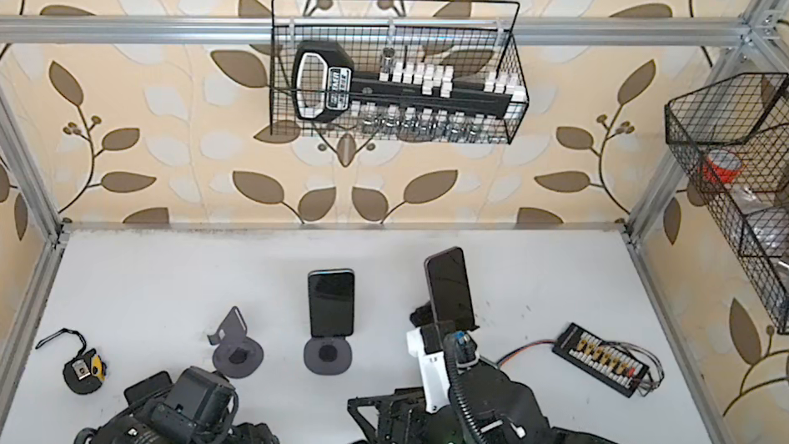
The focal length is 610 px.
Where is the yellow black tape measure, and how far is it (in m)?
(90, 370), 0.989 m
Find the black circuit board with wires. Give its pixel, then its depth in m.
(598, 356), 1.017 m
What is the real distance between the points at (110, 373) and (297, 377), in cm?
31.3
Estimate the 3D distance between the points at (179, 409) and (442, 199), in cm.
76.6
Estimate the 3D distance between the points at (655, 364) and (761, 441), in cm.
18.1
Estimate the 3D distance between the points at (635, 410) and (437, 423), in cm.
52.5
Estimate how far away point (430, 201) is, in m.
1.218
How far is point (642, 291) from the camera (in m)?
1.130
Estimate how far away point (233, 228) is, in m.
1.243
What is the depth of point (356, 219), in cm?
126.0
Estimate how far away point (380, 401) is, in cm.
63.9
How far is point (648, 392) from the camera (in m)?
0.984
